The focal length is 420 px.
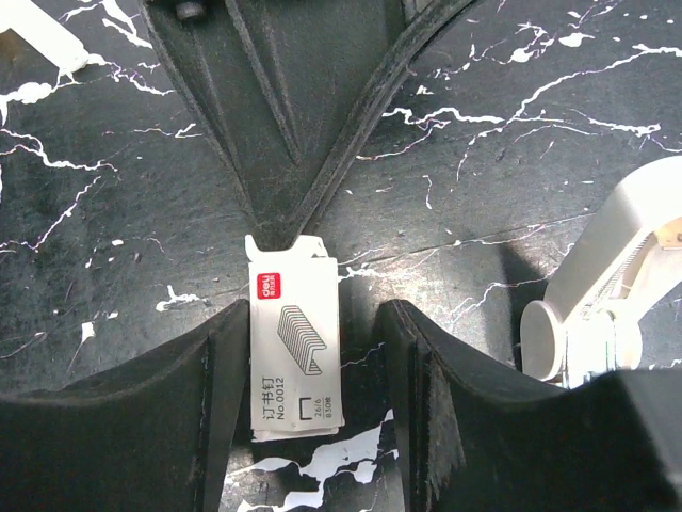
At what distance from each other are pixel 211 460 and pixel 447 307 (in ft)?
0.308

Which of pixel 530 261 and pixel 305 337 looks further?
pixel 530 261

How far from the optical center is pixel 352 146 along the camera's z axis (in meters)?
0.116

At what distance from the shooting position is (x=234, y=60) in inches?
4.27

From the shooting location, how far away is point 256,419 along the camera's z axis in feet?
0.443

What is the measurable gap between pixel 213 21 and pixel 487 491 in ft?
0.384

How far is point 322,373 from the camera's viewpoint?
0.133 meters

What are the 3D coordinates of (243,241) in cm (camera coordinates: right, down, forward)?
(-3.7, -0.7, 15.7)

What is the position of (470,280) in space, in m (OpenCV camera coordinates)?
(0.048, 0.007, 0.155)

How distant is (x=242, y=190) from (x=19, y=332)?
104mm

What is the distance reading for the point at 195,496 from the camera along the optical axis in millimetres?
87

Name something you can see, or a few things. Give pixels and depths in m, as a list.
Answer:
- white stapler (602,309): 0.132 m
- staples (295,347): 0.134 m

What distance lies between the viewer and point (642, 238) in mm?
93

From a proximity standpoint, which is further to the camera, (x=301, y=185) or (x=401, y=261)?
(x=401, y=261)

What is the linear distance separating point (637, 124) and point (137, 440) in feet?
0.636

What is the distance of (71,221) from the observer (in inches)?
6.21

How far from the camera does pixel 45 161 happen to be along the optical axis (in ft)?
0.526
